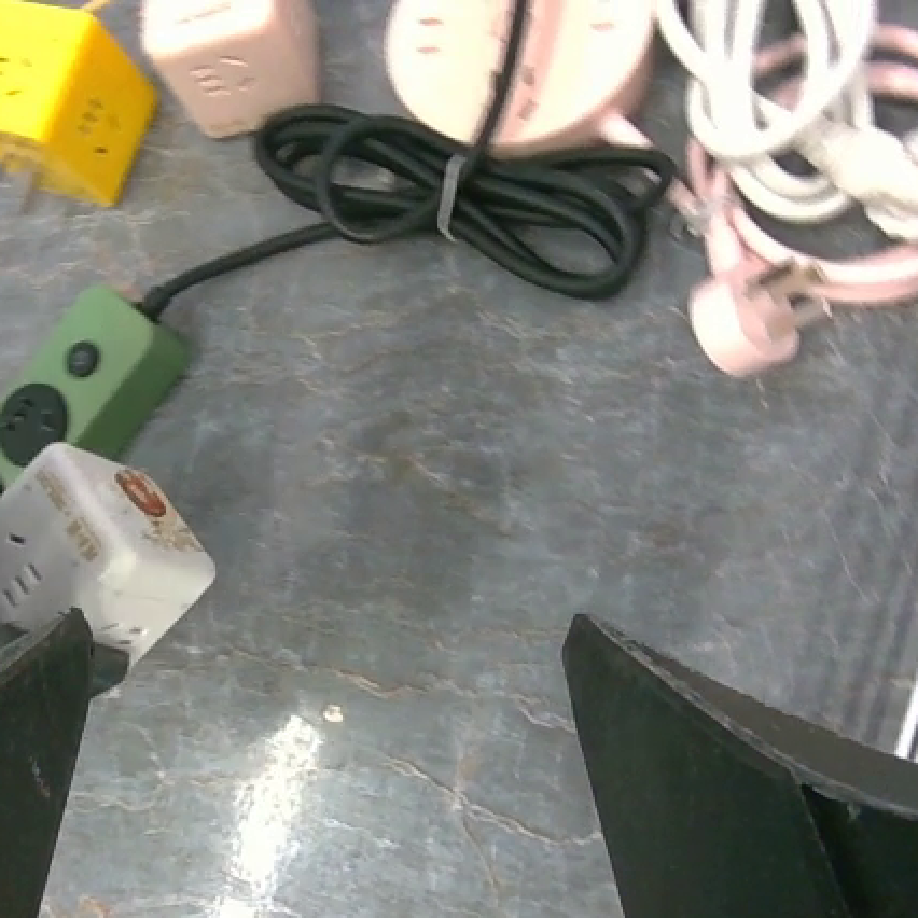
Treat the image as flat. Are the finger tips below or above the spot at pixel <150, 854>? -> Above
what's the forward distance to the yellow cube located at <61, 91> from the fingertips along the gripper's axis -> 28.1 cm
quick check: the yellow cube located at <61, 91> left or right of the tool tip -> Left
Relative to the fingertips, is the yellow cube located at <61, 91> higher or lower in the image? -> Higher
